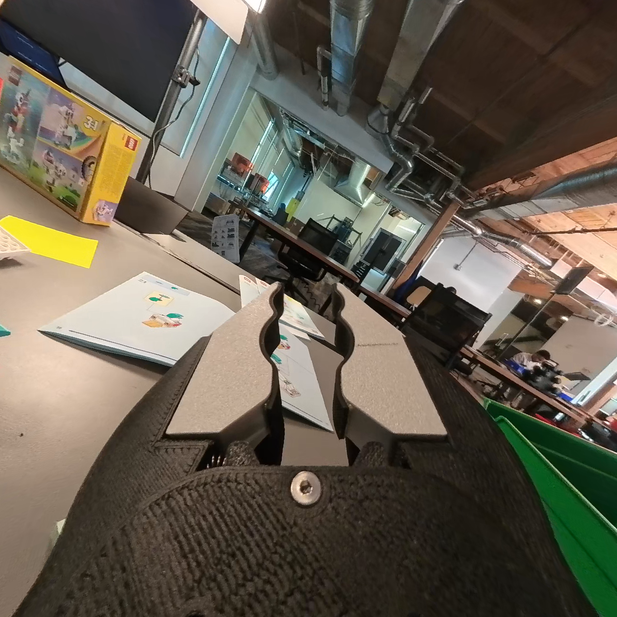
Query: From the camera's point of view, is the spot at <179, 0> more than 80 centimetres away? (yes/no)
Result: Yes.
Query: Is the spot at <579, 514> more than 30 centimetres from where the picture was taken? (yes/no)
Result: No.
Query: Roughly how far is the spot at <317, 513> from the spot at <462, 394> in the actual scene?
Result: Close to 5.1 centimetres.
